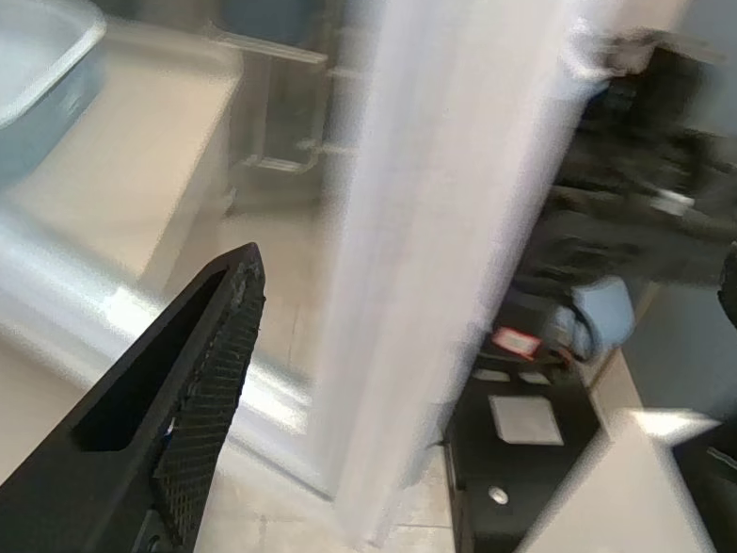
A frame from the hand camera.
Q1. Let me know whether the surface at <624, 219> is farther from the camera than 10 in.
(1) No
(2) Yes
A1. 2

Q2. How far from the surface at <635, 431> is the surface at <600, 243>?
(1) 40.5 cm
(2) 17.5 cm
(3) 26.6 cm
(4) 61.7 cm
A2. 3

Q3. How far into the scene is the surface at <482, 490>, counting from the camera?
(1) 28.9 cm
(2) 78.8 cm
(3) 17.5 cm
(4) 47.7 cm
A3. 4

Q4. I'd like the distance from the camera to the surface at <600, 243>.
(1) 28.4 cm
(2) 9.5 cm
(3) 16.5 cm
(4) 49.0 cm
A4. 4

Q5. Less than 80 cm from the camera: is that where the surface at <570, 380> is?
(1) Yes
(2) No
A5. 1

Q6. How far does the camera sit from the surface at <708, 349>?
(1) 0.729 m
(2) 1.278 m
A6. 2

